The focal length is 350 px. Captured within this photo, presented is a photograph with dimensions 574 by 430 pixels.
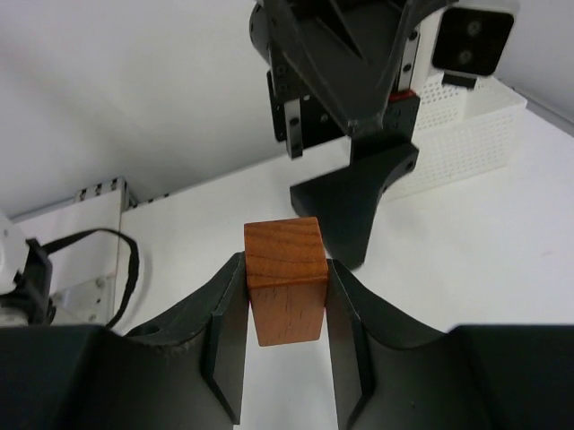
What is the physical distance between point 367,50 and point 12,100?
623mm

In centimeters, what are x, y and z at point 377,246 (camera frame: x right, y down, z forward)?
(10.7, 3.5, 45.0)

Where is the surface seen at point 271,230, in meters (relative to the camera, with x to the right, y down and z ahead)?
(-0.009, 0.004, 0.138)

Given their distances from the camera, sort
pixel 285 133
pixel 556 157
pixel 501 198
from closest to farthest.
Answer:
pixel 285 133
pixel 501 198
pixel 556 157

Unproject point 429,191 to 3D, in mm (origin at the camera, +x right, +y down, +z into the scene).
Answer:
(192, -40, 498)

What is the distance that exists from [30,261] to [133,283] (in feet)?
0.411

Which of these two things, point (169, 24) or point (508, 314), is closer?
point (508, 314)

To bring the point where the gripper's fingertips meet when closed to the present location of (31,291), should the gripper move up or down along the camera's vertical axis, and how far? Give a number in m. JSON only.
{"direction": "down", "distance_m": 0.044}

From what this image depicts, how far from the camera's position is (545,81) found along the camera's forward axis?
24.50 inches

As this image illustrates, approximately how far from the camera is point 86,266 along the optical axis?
0.509m

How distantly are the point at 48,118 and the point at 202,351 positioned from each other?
0.662 meters

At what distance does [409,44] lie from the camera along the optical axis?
0.679ft

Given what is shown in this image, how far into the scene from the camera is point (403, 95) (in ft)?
0.755

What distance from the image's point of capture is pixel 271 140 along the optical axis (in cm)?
71.5

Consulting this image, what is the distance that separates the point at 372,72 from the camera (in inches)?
5.35

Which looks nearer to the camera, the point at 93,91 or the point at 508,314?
the point at 508,314

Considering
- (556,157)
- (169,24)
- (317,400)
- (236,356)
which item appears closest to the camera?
(236,356)

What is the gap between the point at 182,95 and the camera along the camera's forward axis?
608 mm

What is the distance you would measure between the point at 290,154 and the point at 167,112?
0.463 m

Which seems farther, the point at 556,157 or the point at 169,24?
the point at 169,24

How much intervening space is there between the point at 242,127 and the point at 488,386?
0.686 metres

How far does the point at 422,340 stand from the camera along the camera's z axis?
6.7 centimetres

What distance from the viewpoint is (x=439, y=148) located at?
453 mm

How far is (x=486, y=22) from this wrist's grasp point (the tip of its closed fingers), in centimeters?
19.5

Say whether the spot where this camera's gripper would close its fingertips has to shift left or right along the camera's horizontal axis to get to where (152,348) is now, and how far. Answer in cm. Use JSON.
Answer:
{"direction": "left", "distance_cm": 1.6}

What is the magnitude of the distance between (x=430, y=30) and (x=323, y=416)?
1.075 feet

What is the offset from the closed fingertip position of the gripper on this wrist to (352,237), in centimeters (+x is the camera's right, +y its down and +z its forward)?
(3.8, -1.1, 6.0)
